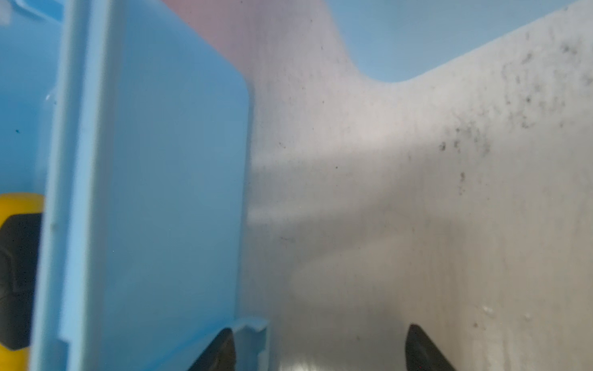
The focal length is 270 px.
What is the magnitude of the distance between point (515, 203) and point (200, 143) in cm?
11.3

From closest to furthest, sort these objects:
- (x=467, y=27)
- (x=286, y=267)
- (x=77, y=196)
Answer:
(x=77, y=196)
(x=467, y=27)
(x=286, y=267)

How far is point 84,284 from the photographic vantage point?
6.4 centimetres

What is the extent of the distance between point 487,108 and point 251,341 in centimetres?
12.4

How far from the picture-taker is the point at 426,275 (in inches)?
3.89

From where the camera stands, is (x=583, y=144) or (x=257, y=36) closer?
(x=583, y=144)

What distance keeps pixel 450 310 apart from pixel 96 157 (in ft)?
0.387

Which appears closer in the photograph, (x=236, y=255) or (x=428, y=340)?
(x=428, y=340)

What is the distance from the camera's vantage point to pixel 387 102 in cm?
10.6

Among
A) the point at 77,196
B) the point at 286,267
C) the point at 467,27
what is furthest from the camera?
the point at 286,267

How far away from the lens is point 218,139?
108 mm

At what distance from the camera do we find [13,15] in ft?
0.399

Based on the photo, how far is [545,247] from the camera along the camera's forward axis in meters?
0.087

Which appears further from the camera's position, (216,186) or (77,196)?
(216,186)

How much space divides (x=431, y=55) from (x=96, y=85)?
103 mm

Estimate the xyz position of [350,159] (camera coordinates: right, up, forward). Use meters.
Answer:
(0.022, 0.010, 0.110)

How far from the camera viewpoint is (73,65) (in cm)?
6.7

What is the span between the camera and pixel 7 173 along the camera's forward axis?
0.542 ft

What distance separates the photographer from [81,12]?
67 millimetres

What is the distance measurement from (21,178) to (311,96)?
7.14 inches

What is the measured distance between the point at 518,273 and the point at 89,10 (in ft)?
0.474

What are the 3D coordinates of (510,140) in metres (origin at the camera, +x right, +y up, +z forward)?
(0.075, 0.015, 0.092)

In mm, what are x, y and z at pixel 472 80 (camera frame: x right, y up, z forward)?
(64, 36, 96)
